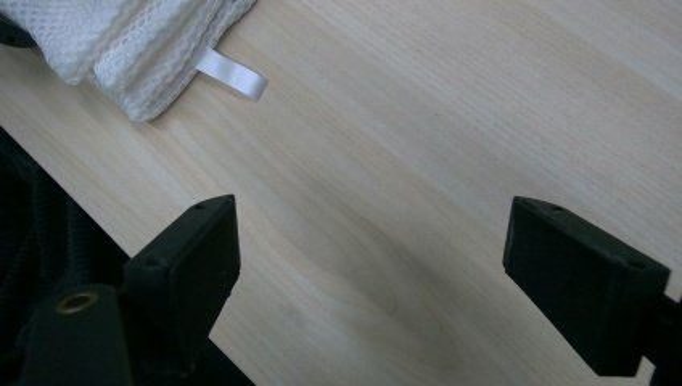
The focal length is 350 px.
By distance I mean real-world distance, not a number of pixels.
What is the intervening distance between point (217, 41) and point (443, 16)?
9.9cm

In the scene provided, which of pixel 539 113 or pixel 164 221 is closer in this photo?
pixel 539 113

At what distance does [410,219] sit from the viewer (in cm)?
14.0

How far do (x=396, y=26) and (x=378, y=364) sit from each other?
138 mm

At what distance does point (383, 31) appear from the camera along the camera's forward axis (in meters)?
0.146

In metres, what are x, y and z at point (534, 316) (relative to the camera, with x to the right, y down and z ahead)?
(0.073, 0.046, 0.130)

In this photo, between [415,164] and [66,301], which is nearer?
[66,301]

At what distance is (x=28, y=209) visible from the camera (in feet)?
0.673

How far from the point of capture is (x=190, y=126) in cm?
15.9

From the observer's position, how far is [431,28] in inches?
5.65

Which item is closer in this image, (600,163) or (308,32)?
(600,163)

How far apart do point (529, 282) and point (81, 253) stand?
0.646ft

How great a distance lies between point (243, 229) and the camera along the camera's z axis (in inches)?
5.95

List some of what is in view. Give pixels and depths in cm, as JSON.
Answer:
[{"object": "small white label", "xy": [232, 76], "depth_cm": 15.5}, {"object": "cloth", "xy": [145, 41], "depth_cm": 14.5}]

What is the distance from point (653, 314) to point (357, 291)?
0.309 ft

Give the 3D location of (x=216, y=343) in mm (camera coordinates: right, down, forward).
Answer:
(-53, 65, 149)

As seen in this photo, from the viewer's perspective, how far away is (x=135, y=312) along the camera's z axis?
0.208 feet

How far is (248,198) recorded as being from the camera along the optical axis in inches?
5.97
